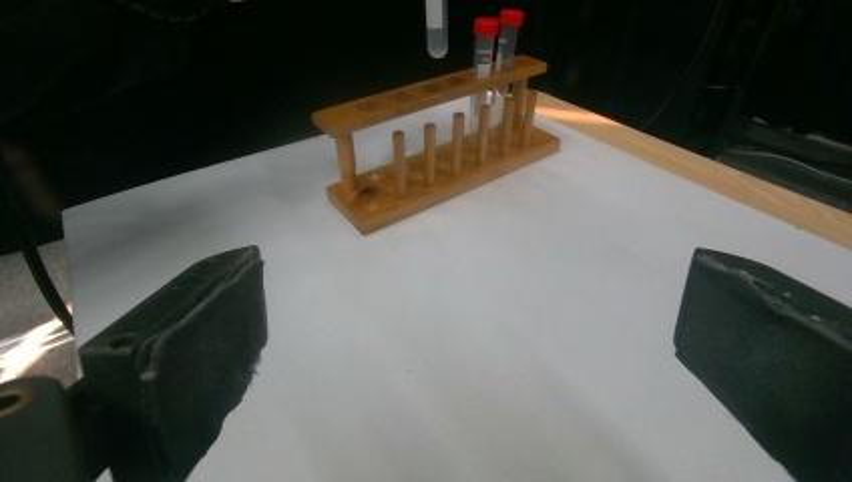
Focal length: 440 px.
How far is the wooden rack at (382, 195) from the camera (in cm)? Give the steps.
Physical size ≈ 10.6 cm
Opposite edges: (423, 81), (454, 195)
Apparent size = √((454 − 423)² + (195 − 81)²) = 118 px
Distance = focal length × physical size ÷ apparent size = 440 × 10.6 ÷ 118 = 39.5 cm
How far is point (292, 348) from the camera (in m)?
0.276
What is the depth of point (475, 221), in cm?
37.3
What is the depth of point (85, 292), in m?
0.321
